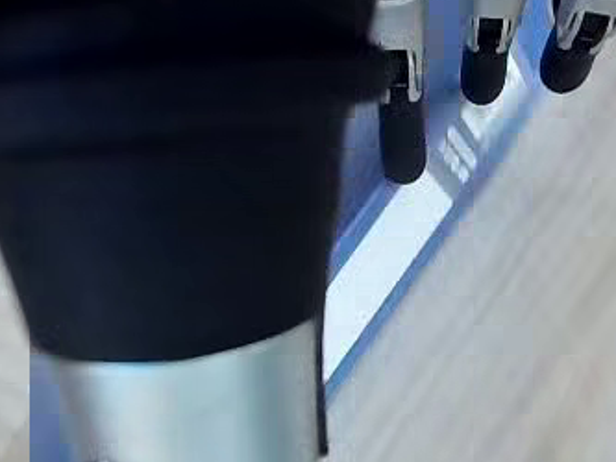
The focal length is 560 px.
Q1. camera to the surface at (487,379) distance pls
Give it in m. Round it.
A1. 0.17

Q2. Which has more distance from the camera: the surface at (145,182) or the surface at (613,182)?
A2. surface at (613,182)

Q3. whether the surface at (300,451) is farther from the viewer than the surface at (526,307)
A3. no

Q4. What's the camera's distance to the surface at (550,394)? Give it in m. Round it.
A4. 0.15

Q5. Work out how far the surface at (147,324) is from the surface at (526,307). Give it in m. Round it.
A5. 0.14

Q6. Depth estimate for the surface at (147,324), please. Give it in m. Round it.
A6. 0.05

